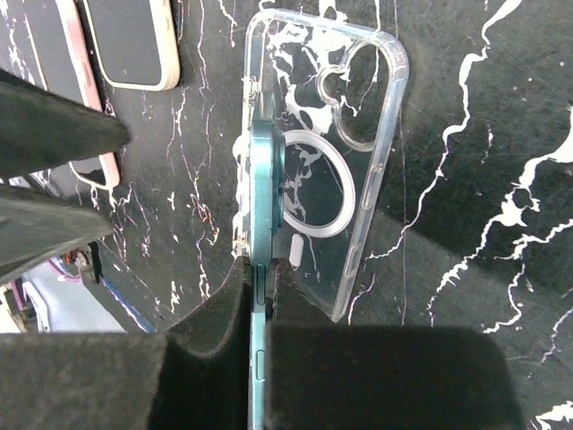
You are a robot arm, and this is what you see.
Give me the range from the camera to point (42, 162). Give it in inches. 7.8 inches.
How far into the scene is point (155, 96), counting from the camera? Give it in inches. 10.0 inches.
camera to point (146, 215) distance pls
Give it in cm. 32.5 centimetres.
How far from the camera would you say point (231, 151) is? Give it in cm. 22.5 centimetres.
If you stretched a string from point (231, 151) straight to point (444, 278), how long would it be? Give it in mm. 132 millimetres.
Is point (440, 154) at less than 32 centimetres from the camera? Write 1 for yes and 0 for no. 1
